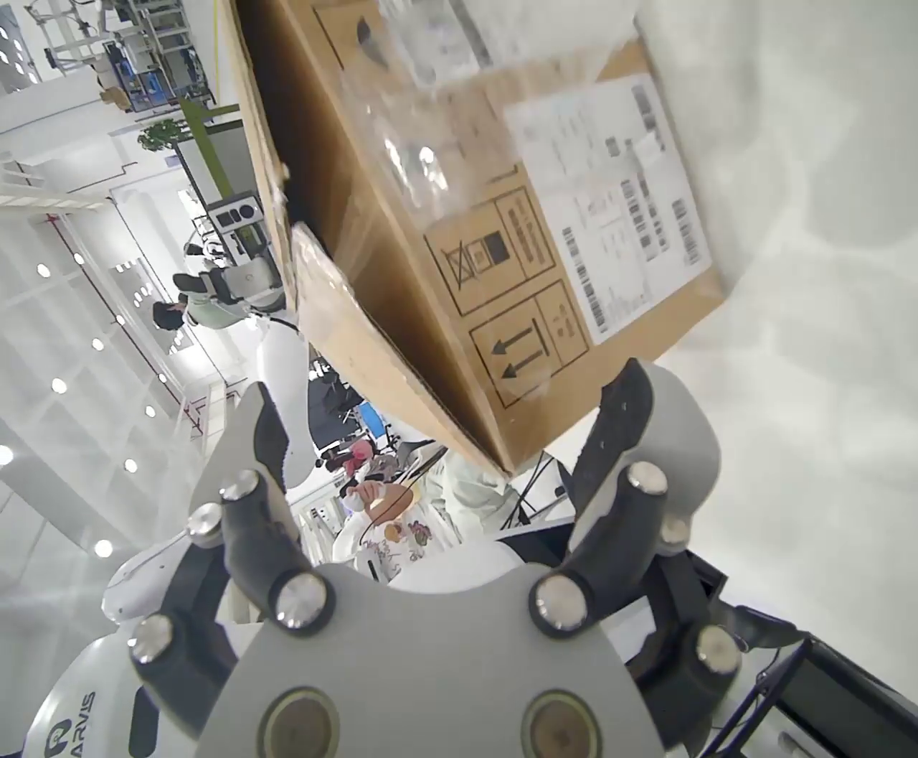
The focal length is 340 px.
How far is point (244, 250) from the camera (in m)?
0.44
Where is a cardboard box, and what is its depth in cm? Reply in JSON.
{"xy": [467, 324], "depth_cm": 12.2}
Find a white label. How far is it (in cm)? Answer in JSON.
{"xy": [622, 220], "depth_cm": 14.7}
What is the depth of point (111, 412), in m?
4.86
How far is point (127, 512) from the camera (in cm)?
437.1
